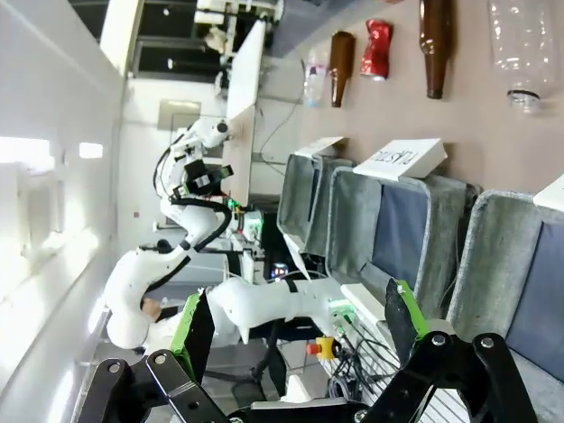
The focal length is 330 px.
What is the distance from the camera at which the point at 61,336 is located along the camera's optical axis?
2752 millimetres

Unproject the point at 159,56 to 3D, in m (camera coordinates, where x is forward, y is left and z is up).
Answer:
(5.079, 2.158, 2.737)

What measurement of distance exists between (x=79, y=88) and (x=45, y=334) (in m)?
2.633

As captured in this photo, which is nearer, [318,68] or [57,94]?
[318,68]

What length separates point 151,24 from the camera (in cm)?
477.5

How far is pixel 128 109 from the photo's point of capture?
5.055m

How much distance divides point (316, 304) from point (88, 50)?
151.54 inches

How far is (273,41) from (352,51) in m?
4.342

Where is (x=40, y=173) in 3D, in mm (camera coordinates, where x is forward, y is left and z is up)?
(2360, 2152, 348)

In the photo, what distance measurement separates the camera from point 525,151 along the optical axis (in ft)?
1.054

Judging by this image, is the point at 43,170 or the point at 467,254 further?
the point at 43,170

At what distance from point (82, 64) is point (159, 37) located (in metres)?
2.367

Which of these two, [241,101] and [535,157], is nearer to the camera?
[535,157]

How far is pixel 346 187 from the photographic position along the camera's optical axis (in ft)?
2.091

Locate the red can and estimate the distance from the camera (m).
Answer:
(375, 48), 0.588 m

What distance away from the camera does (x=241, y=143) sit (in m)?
2.148

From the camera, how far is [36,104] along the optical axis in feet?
7.030

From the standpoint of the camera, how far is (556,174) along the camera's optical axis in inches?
10.98
